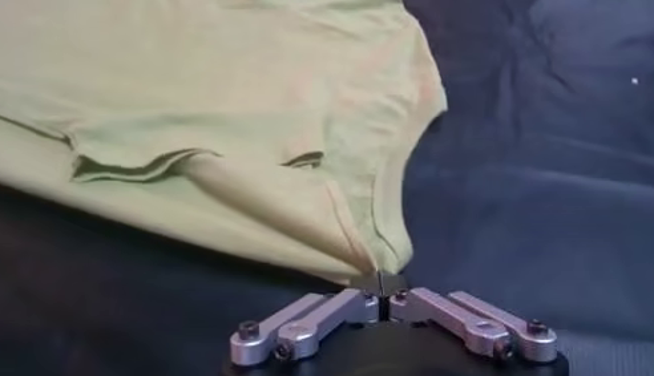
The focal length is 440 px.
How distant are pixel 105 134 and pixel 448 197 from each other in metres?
0.242

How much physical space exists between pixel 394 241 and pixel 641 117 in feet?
0.767

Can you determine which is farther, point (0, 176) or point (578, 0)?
point (578, 0)

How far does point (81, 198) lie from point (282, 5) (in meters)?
0.264

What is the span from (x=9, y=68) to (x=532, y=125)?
438 millimetres

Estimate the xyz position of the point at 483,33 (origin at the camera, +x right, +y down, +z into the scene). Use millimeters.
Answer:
(150, -147, 405)

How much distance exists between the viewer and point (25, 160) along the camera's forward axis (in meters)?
0.315

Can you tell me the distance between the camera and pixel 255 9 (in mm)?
435

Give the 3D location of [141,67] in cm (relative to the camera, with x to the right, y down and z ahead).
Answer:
(-15.9, -10.5, 38.7)

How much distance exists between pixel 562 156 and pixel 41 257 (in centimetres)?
35.4

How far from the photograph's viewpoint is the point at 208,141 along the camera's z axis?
1.053ft

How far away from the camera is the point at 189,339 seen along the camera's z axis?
24.3cm

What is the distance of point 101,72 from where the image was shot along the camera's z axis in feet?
1.260

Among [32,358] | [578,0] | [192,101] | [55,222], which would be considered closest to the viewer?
[32,358]

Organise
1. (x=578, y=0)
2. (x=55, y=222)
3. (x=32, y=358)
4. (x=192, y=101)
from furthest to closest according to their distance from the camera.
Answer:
(x=578, y=0), (x=192, y=101), (x=55, y=222), (x=32, y=358)

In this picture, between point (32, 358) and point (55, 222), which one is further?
point (55, 222)

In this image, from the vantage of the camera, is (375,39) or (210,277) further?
(375,39)

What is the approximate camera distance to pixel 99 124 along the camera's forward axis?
12.59 inches

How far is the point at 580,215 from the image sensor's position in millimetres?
275

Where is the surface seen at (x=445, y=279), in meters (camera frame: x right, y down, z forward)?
(0.070, 0.053, 0.252)

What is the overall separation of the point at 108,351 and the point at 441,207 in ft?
0.688

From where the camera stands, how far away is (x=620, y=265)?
252mm

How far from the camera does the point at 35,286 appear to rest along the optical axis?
26.9 centimetres
